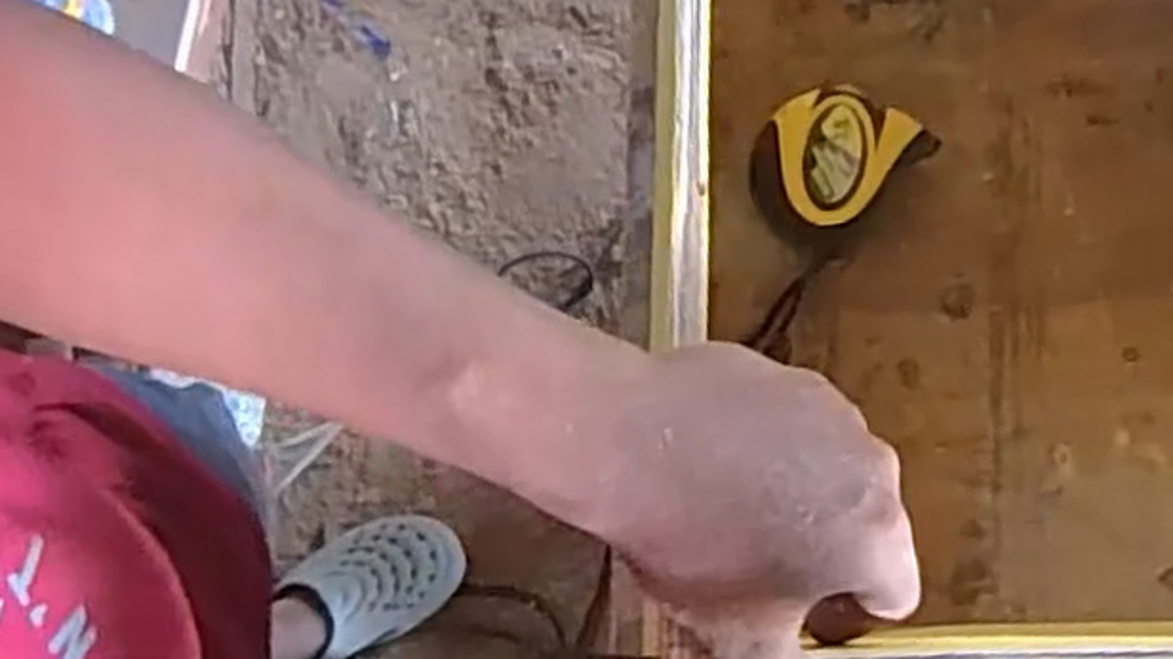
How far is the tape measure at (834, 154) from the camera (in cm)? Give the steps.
Endpoints: (779, 229), (902, 109)
True size ≈ 9.0 cm
Apparent size = √((902 - 779)² + (229 - 109)²) = 172 px
Focal length ≈ 1230 px
Distance from the camera = focal length × true size / apparent size = 1230 × 9.0 / 172 = 64.4 cm
